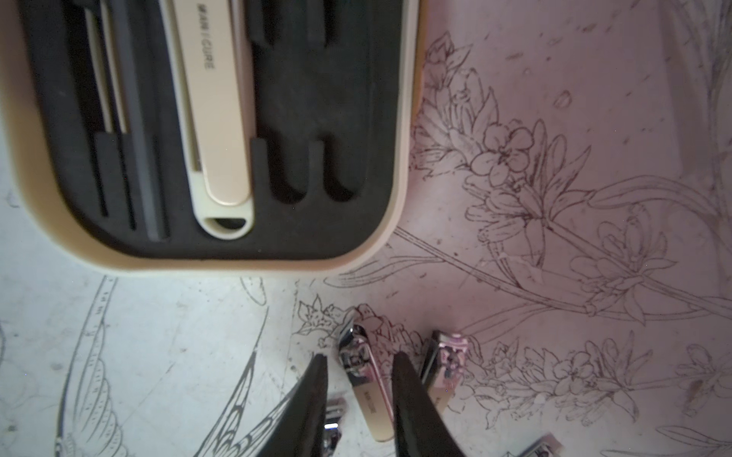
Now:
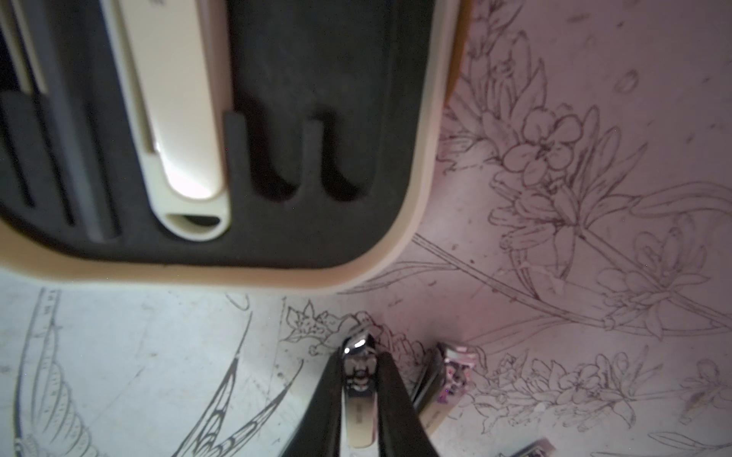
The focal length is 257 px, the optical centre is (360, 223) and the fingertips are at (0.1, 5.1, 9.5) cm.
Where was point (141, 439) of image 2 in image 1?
[167, 437]
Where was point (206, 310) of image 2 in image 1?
[230, 306]
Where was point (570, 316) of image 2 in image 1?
[552, 303]
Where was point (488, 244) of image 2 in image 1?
[468, 238]
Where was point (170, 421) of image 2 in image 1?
[194, 417]
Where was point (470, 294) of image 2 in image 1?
[458, 284]
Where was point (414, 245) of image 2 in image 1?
[405, 241]
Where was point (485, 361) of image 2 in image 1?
[480, 351]
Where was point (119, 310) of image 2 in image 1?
[158, 308]
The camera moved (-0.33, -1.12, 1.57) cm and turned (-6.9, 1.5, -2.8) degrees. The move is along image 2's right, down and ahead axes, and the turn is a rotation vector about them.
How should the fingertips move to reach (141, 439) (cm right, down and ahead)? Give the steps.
In image 1: (167, 437)
Lens distortion: small
Corrected for the turn = (167, 437) rotated by (6.9, -1.5, 2.8) degrees = (164, 384)
Parallax in y = 384 - 439 = -55 px
Pixels from centre = 384 - 223 = 161 px
Depth = (focal length · move down - pixels from centre · move ahead) / parallax = (257 · (-1.12) - 161 · 1.57) / (-55) = (-287.84 - 252.77) / (-55) = -540.61 / (-55) = 9.8 cm
Right of the camera ≈ -8.4 cm
Down from the camera ≈ 7.8 cm
Offset = (right, down, depth) - fingertips = (-8.4, 7.8, 9.8) - (0.1, 5.1, 9.5) = (-8.5, 2.7, 0.3) cm
Would closing now pinch that exact spot? no
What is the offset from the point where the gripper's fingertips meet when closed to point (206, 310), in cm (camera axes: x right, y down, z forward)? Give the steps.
In image 1: (230, 306)
Lens distortion: small
Corrected for the turn = (230, 306) rotated by (6.9, -1.5, 2.8) degrees = (222, 267)
Parallax in y = 267 - 310 = -43 px
Pixels from centre = 267 - 223 = 44 px
Depth = (focal length · move down - pixels from centre · move ahead) / parallax = (257 · (-1.12) - 44 · 1.57) / (-43) = (-287.84 - 69.08) / (-43) = -356.92 / (-43) = 8.3 cm
Right of the camera ≈ -5.0 cm
Down from the camera ≈ 2.6 cm
Offset = (right, down, depth) - fingertips = (-5.0, 2.6, 8.3) - (0.1, 5.1, 9.5) = (-5.1, -2.5, -1.2) cm
Would closing now pinch that exact spot? no
